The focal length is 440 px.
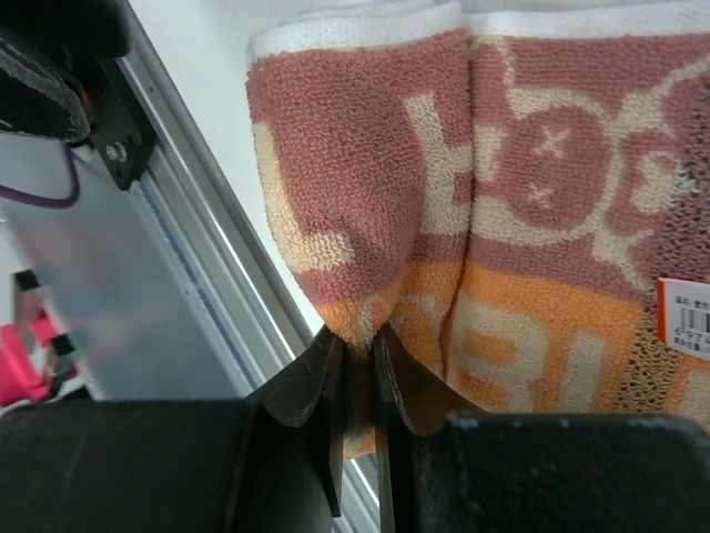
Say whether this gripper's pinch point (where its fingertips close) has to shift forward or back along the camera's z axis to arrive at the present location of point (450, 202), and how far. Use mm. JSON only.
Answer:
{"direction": "back", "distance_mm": 23}

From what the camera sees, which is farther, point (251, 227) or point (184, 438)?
point (251, 227)

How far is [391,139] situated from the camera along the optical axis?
0.371 ft

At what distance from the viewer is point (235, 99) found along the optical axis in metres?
0.214

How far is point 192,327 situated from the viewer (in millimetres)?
337

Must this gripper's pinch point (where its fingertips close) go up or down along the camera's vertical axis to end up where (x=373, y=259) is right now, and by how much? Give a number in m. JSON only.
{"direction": "up", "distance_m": 0.022}

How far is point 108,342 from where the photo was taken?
53.5cm

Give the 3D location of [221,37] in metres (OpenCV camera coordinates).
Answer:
(-0.068, -0.112, 0.205)

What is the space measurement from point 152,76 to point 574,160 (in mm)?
252

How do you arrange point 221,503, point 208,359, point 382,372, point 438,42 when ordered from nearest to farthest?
point 221,503 → point 382,372 → point 438,42 → point 208,359

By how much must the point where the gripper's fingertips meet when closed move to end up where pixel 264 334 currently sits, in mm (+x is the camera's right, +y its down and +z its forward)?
(-61, 21, 125)

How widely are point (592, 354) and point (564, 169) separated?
0.167 feet

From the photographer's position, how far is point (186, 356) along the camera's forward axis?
369 millimetres

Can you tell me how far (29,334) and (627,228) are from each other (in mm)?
1086

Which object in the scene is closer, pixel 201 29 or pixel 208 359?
pixel 201 29

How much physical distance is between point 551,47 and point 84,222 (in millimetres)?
458

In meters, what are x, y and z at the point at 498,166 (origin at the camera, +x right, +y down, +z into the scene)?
(0.037, -0.030, 0.120)

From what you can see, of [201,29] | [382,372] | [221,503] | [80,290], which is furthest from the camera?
[80,290]

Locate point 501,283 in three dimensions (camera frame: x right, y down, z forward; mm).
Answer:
(41, 3, 128)

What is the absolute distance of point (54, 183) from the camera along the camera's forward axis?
17.37 inches

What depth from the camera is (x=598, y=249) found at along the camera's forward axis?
11.0cm

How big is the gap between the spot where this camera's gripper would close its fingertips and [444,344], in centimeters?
3.1

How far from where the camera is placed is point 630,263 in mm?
106

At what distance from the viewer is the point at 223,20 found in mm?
199

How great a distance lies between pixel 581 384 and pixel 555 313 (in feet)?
0.073

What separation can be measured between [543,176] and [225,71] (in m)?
0.167

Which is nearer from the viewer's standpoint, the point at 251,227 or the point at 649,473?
the point at 649,473
